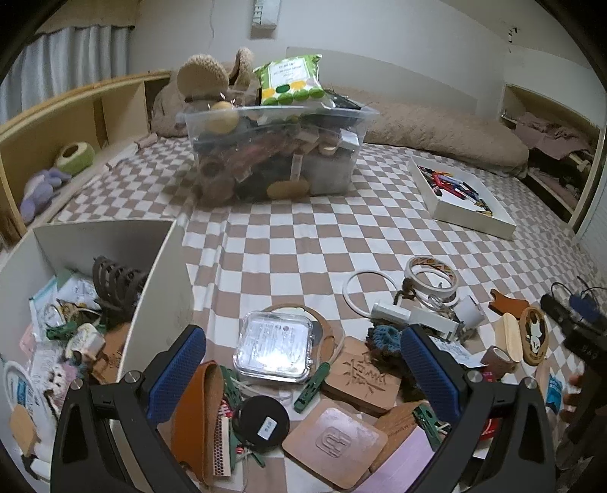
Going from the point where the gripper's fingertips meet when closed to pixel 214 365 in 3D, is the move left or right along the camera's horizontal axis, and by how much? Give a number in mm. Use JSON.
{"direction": "left", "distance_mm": 75}

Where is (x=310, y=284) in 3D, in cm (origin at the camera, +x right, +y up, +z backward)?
(1.2, -3.2, -30.4)

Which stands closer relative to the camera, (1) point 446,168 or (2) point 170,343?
(2) point 170,343

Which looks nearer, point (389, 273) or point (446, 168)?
point (389, 273)

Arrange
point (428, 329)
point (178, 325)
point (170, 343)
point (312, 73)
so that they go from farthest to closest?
point (312, 73) → point (428, 329) → point (178, 325) → point (170, 343)

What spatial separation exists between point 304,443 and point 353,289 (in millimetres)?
199

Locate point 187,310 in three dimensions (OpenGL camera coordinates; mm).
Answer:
(-126, -56, -232)

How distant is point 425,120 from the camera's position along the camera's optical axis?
2.465ft

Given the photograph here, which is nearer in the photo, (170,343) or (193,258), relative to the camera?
(170,343)

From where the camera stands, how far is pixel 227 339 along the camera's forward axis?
0.766 ft

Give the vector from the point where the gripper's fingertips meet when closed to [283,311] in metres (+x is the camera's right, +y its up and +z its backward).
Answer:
(-0.020, -0.024, -0.131)

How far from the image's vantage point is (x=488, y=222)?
419 millimetres

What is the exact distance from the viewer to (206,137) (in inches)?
13.33

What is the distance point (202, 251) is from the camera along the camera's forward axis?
0.34 metres

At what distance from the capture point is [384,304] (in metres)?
0.25

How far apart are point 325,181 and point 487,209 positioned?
1.693 ft

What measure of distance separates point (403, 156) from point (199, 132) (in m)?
0.70

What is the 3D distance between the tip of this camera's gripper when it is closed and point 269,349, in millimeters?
105

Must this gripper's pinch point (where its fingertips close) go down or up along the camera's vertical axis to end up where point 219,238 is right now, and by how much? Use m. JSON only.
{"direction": "up", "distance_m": 0.070}

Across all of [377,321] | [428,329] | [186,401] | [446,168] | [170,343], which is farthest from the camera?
[446,168]

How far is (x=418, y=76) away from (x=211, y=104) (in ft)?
3.90

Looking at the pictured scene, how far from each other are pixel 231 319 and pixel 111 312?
138 mm

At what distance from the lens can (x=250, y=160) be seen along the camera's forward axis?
1.283ft

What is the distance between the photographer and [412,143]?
80.4 cm

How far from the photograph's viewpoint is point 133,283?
6.56 inches

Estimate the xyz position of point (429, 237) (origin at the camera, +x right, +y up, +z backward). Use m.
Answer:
(0.249, 0.044, -0.402)

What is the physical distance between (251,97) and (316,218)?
25.0 cm
